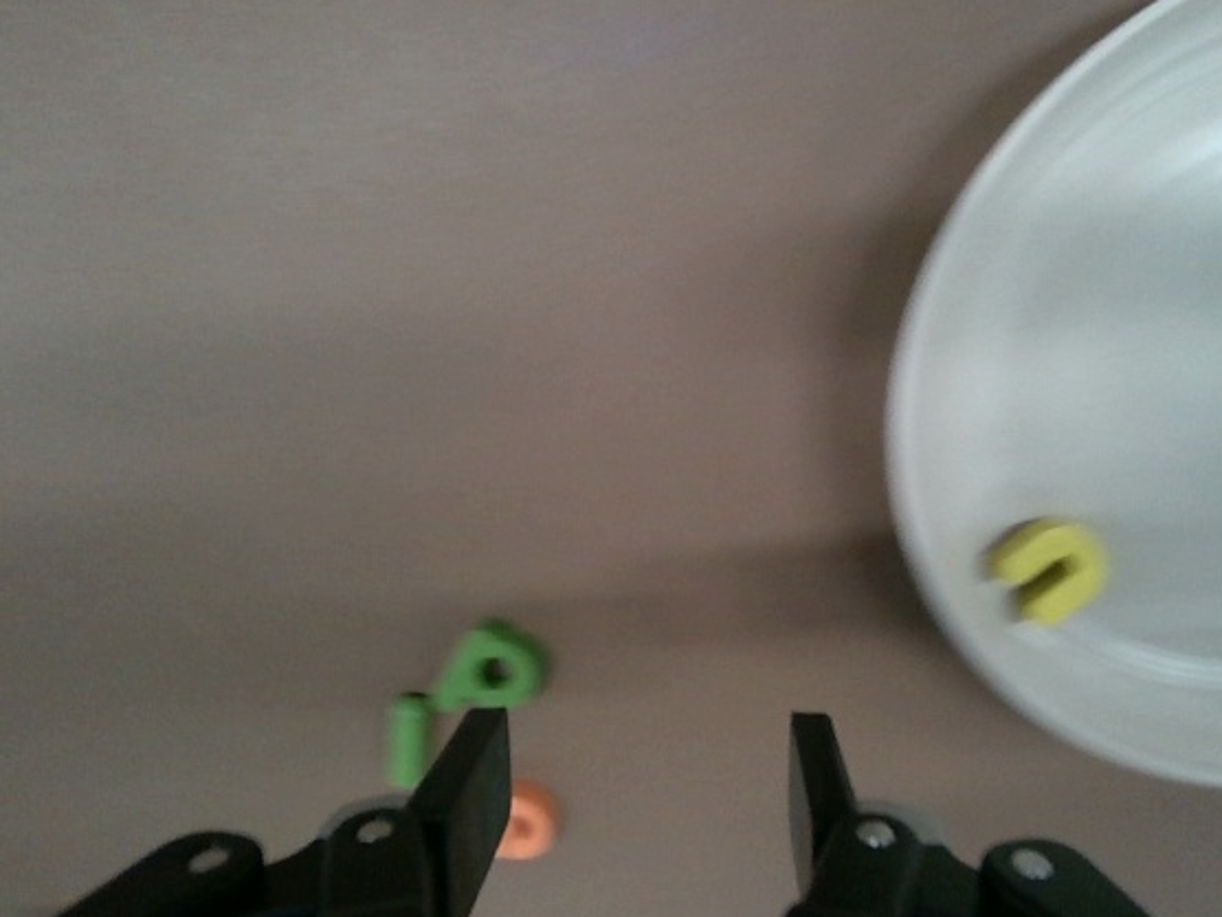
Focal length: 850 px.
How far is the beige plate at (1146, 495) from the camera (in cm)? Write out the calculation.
Actual size ~ 17.8 cm
Edge pixels: (1146, 9), (1146, 770)
Size in pixels = 770 - 9 = 761 px
Depth = focal length * actual size / size in pixels = 850 * 17.8 / 761 = 19.9 cm
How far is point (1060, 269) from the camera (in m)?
0.200
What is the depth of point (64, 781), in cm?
28.5
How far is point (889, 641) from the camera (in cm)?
23.9
